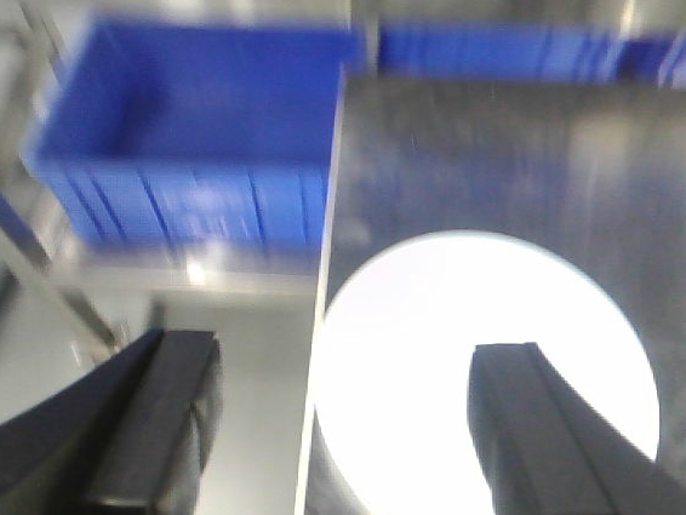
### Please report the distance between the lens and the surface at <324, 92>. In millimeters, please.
1012 millimeters from the camera.

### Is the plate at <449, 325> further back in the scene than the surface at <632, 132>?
no

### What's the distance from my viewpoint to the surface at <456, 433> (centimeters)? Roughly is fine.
Its depth is about 33 centimeters.

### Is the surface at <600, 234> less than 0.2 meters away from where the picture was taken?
no

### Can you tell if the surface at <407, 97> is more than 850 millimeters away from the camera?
no

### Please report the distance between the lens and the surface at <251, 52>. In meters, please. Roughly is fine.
I'd say 0.95 meters.

